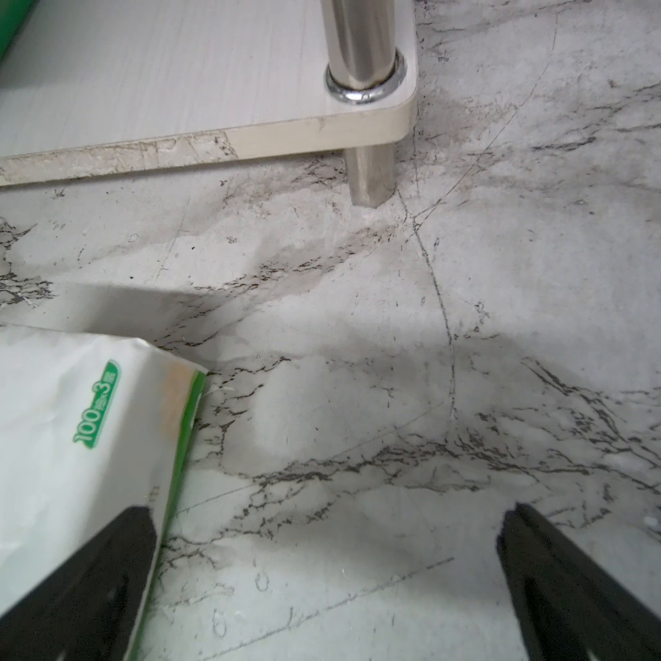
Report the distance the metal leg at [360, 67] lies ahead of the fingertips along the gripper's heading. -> About 94 mm.
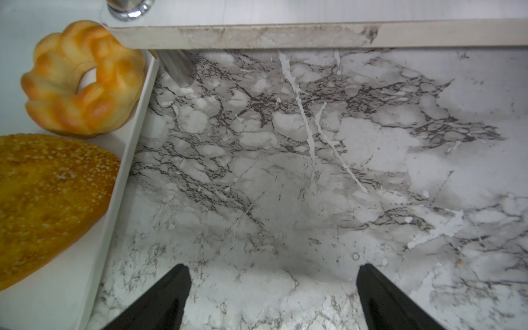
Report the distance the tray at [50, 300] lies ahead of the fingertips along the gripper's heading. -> About 22 mm.
